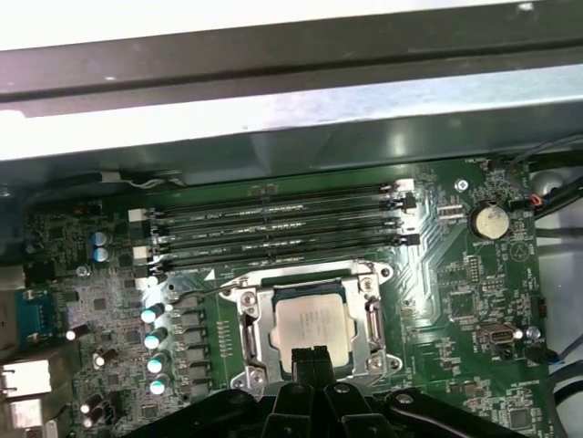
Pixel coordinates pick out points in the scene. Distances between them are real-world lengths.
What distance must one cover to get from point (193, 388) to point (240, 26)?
0.652 feet

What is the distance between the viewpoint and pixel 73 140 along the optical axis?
0.208 feet

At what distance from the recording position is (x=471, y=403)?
21.9 centimetres

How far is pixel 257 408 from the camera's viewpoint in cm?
10.6

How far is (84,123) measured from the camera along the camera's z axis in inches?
2.49

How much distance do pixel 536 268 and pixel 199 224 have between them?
0.675 ft

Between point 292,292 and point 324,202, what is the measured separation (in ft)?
0.182

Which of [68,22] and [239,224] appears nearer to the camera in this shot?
[68,22]

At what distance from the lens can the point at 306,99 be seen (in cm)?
6.4

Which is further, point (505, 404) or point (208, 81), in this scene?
point (505, 404)

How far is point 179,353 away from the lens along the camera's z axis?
8.29 inches

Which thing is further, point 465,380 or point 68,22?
point 465,380

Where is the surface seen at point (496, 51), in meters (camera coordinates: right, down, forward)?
(0.038, -0.031, 0.066)

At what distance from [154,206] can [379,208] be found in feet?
0.430

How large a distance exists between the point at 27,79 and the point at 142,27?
22mm

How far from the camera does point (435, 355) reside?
0.218 m

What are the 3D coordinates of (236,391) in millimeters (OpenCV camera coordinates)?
(-16, 51, 109)

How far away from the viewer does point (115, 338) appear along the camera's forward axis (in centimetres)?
21.1

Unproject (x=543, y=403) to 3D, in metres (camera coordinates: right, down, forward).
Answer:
(0.156, 0.111, 0.220)

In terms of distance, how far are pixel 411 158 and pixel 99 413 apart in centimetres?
22.9

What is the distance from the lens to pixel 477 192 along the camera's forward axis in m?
0.218
